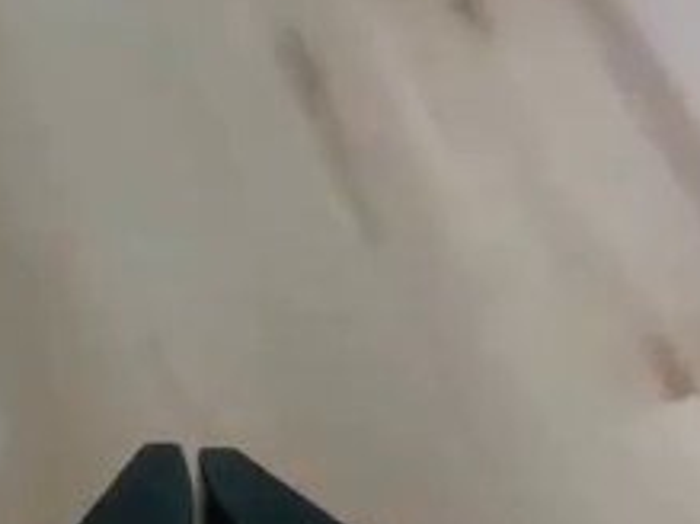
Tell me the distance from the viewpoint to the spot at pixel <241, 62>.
382 millimetres
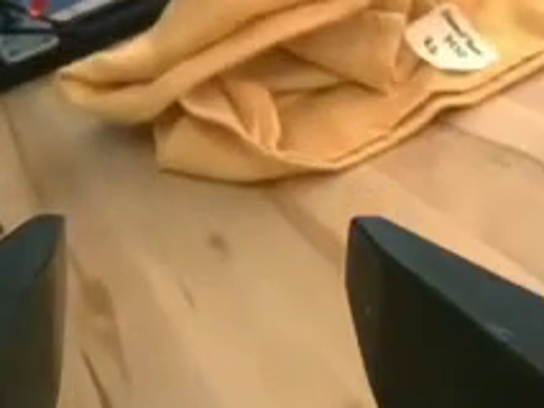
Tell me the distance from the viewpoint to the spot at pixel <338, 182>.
449 millimetres
